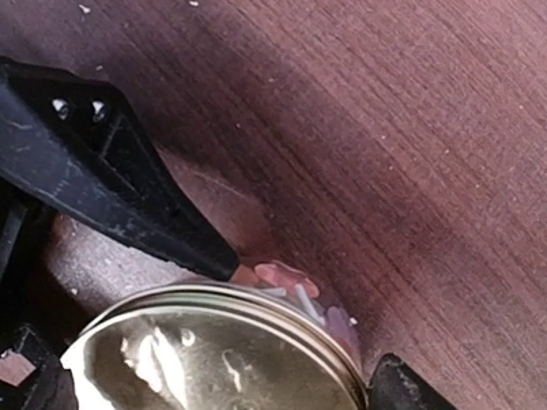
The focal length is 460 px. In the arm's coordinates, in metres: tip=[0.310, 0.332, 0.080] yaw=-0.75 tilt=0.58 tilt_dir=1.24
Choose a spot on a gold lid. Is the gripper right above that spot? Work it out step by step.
Gold lid: pixel (195, 375)
Spot straight below the gripper: (221, 382)
Error right in the image ≈ -0.006 m
Error up in the image ≈ 0.002 m
Image right, in the arm's axes = (cos(yaw), sin(yaw)) = (cos(-0.75), sin(-0.75)) = (0.732, -0.682)
Image up, in the arm's axes = (-sin(yaw), cos(yaw)) = (0.682, 0.732)
Move = error right * image right + error up * image up = -0.006 * (0.732, -0.682) + 0.002 * (0.682, 0.732) = (-0.003, 0.006) m
Goal = tip + move = (0.310, 0.332) + (-0.003, 0.006) = (0.307, 0.338) m
Length of the move = sqrt((-0.003)^2 + 0.006^2) = 0.007 m
Lined up (within 0.02 m)? 0.007 < 0.02, so yes
